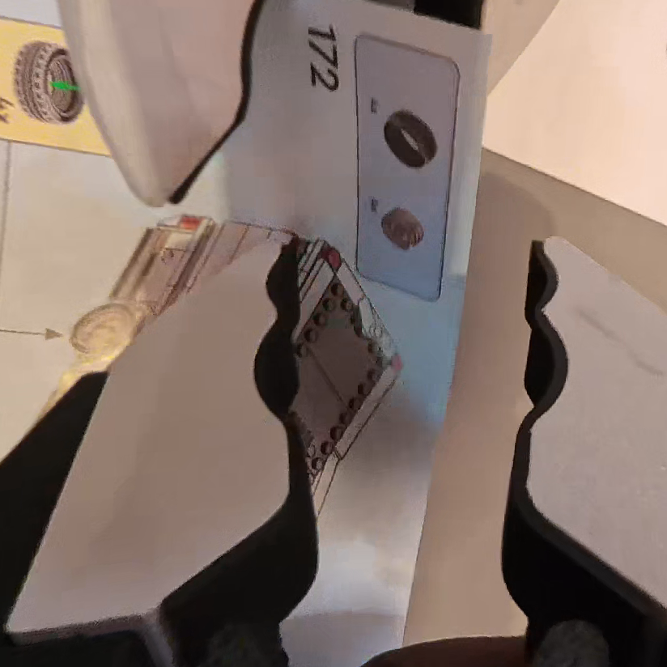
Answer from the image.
- Compared with the spot at x=82, y=101, is the spot at x=366, y=131 farther from the camera? Return a boolean.
- False
- Estimate the camera's range to the spot at x=502, y=409. Roughly is fine.
- 19 centimeters
- Which of these is closer to the viewer: the spot at x=613, y=585 or the spot at x=411, y=447?
- The spot at x=613, y=585
- Which one is more in the foreground, the spot at x=663, y=171 or the spot at x=630, y=441?
- The spot at x=630, y=441
- So how far is the spot at x=630, y=441 from the spot at x=613, y=585? Roughly is fine.
- 2 centimeters
